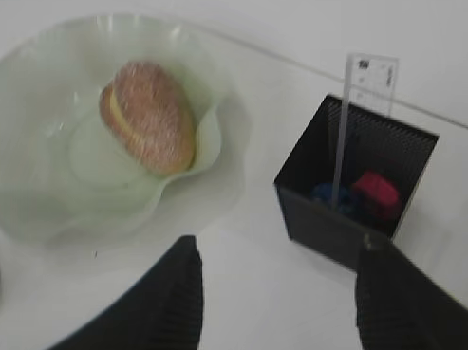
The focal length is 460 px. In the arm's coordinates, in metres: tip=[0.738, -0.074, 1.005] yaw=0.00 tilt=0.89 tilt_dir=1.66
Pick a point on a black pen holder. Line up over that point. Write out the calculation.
Black pen holder: at (304, 197)
Spot straight below the gripper: (308, 331)
Gap right in the image ~ 0.004 m
Gap up in the image ~ 0.061 m
Image right, in the arm's axes = (cos(yaw), sin(yaw)) = (cos(0.00), sin(0.00)) = (1.000, 0.000)
Image up, in the arm's axes = (-sin(yaw), cos(yaw)) = (0.000, 1.000)
Move = gap right * image right + gap up * image up = 0.004 * (1.000, 0.000) + 0.061 * (0.000, 1.000) = (0.004, 0.061) m
Goal = tip + move = (0.738, -0.074) + (0.004, 0.061) = (0.742, -0.013) m
Length of the move = sqrt(0.004**2 + 0.061**2) = 0.061 m
Lined up already (within 0.02 m)? 0.061 >= 0.02, so no
